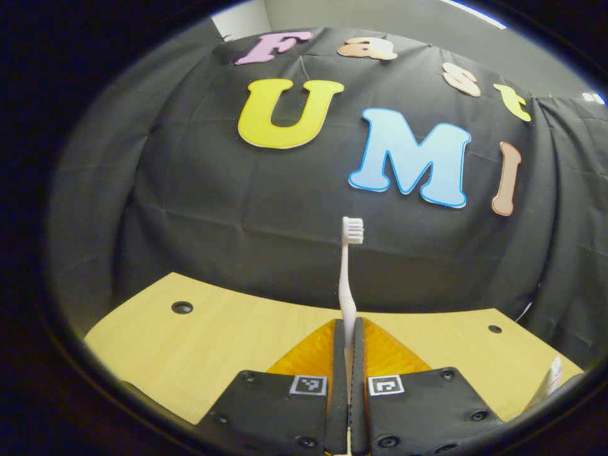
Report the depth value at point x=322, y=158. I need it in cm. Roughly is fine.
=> 55cm or so.
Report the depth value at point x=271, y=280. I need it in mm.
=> Its depth is about 624mm.
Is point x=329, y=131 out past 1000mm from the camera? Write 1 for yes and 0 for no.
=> 0
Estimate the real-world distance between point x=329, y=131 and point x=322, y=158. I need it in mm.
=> My estimate is 99mm.
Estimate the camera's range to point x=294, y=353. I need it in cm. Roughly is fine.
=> Estimated at 9cm.
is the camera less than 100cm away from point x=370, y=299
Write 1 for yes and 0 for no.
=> 1
